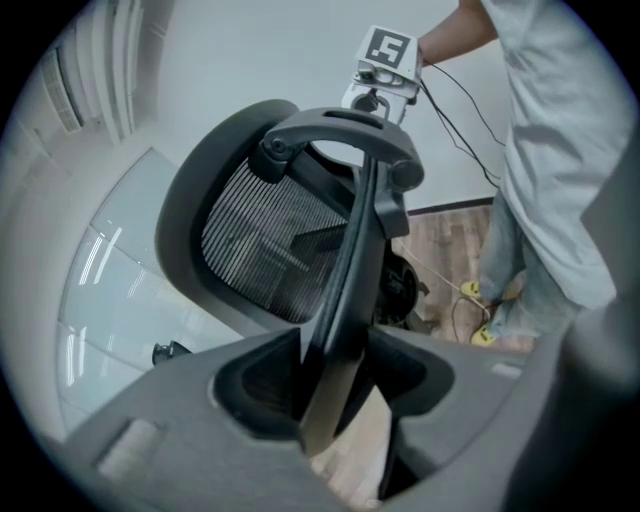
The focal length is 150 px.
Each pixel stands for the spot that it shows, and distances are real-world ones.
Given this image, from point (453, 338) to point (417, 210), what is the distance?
0.990 metres

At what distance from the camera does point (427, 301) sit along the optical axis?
821 mm

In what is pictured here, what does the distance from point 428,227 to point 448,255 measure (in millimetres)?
288

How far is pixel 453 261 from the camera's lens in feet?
2.687

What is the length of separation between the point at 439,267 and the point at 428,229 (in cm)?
33.4

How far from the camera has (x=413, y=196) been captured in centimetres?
106.8

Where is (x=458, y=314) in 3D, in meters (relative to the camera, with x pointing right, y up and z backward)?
(0.763, -0.343, -0.670)

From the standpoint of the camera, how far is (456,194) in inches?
36.09

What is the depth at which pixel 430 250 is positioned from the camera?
95.8 cm

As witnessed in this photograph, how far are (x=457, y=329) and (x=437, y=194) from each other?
3.195 ft

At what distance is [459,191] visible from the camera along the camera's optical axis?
890mm

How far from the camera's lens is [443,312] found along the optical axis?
731 millimetres

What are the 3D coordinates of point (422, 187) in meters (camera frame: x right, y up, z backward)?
(0.743, 0.521, -0.991)

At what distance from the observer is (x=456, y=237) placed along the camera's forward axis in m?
0.867

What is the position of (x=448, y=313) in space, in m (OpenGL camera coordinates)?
(0.718, -0.344, -0.709)

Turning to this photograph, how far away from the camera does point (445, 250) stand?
88.5 centimetres
